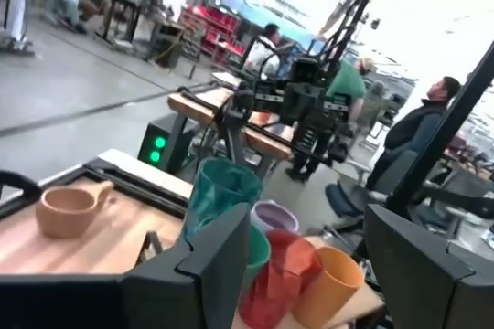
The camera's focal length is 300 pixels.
<question>Is the teal tumbler at (x=227, y=174) rightward of where the gripper currently is? Answer yes or no.</question>
<answer>No.</answer>
<question>Checking: how far is the teal tumbler at (x=227, y=174) from my camera right now (centimetres)?</question>
<answer>42.7</answer>
